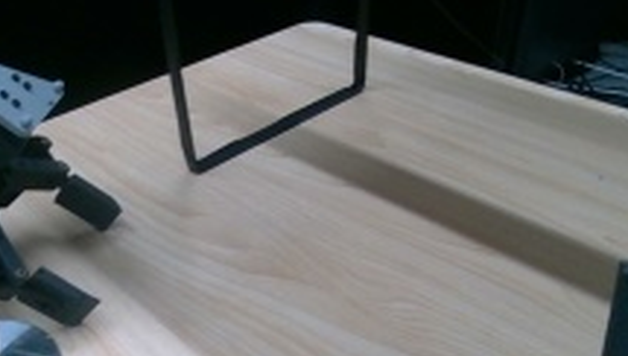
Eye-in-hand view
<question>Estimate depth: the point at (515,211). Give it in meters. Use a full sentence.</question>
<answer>The picture puts the point at (515,211) at a depth of 0.410 metres.</answer>
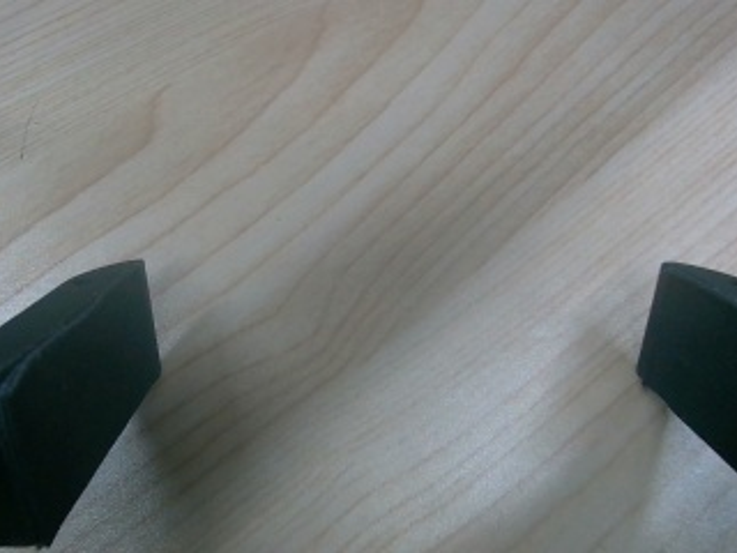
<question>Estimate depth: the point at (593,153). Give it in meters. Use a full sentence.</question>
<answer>The picture puts the point at (593,153) at a depth of 0.155 metres.</answer>
